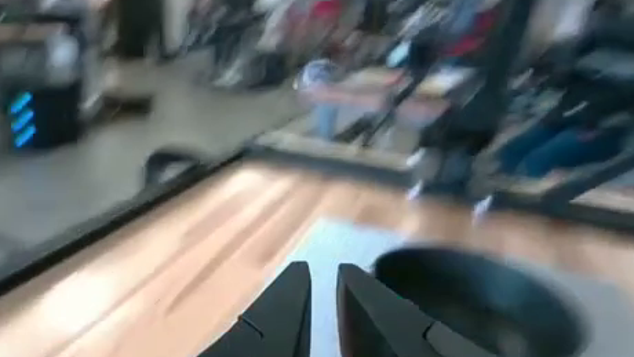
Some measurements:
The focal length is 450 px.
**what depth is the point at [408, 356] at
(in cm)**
6.3 cm.

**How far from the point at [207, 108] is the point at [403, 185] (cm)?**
Somewhere around 431.3 cm.

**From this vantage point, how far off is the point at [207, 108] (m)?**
Roughly 4.803 m from the viewpoint.

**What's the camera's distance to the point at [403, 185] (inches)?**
Around 30.4 in.

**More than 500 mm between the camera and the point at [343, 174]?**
yes

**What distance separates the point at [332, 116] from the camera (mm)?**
The point at [332, 116] sits about 1947 mm away.

